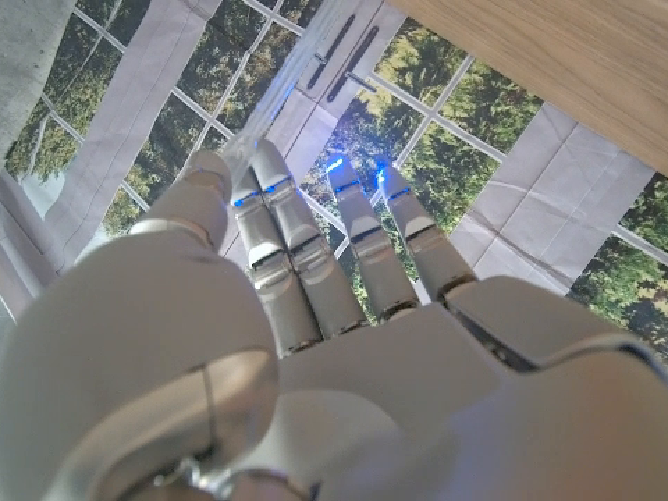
Seen from the camera, the spot at (562, 80) lies at a depth of 35.4 centimetres.
Seen from the camera, the spot at (444, 56) lies at a depth of 44.7 centimetres.
Seen from the camera, the spot at (160, 366) lies at a depth of 4.2 centimetres.
Seen from the camera, the spot at (661, 354) lies at a depth of 33.7 centimetres.
Seen from the camera, the spot at (387, 284) lies at a depth of 11.6 centimetres.
Seen from the camera, the spot at (323, 280) lies at a depth of 12.1 centimetres.
